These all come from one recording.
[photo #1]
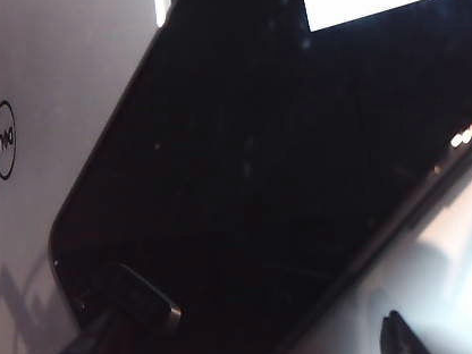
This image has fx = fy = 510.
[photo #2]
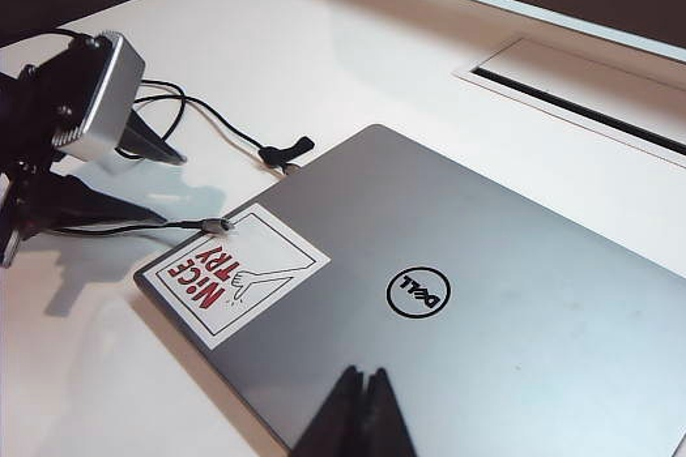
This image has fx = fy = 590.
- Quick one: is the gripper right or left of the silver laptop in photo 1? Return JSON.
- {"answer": "right"}
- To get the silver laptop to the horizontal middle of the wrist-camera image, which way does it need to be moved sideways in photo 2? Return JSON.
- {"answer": "left"}
